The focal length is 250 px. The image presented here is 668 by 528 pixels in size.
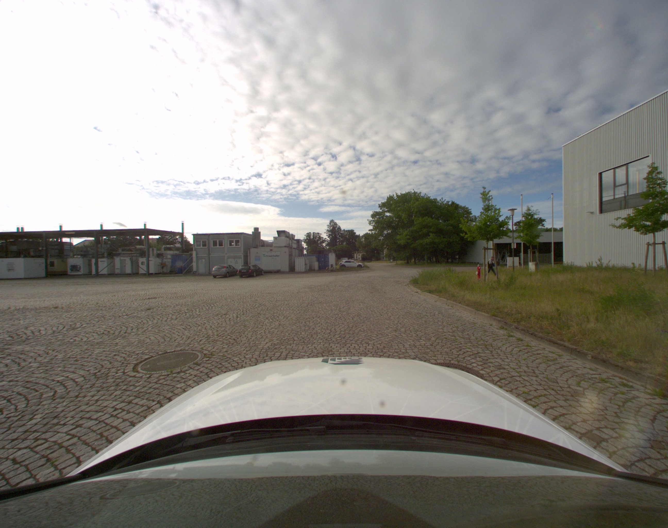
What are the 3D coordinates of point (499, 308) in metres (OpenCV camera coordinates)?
(4.68, 1.32, 7.30)

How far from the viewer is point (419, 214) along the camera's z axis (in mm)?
53100

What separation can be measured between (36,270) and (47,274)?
5.25ft

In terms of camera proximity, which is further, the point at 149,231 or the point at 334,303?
the point at 149,231

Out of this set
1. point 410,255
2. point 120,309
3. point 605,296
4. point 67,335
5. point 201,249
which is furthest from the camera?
point 410,255

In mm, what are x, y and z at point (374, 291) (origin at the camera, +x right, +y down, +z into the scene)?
(1879, 1491, 13062)

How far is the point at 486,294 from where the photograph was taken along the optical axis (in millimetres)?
8878

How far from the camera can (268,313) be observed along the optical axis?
7.56 m

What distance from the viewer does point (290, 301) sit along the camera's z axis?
9796mm

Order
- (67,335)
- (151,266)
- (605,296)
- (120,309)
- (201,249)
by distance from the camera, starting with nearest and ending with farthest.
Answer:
(67,335), (605,296), (120,309), (201,249), (151,266)

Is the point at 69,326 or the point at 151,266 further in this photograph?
the point at 151,266

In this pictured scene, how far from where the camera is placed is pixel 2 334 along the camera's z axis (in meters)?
5.45

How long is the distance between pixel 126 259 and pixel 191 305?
4124 centimetres

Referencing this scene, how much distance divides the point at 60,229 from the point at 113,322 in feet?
201

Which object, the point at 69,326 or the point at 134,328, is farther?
the point at 69,326

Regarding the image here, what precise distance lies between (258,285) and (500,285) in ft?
44.0

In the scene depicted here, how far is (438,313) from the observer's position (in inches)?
285

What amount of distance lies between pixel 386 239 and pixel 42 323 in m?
54.7

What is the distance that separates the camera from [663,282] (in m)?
10.3

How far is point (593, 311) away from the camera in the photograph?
6111 millimetres

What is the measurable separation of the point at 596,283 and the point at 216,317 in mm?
14881

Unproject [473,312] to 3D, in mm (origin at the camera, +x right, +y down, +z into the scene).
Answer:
(3887, 1421, 7189)

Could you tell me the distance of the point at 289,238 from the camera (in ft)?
126
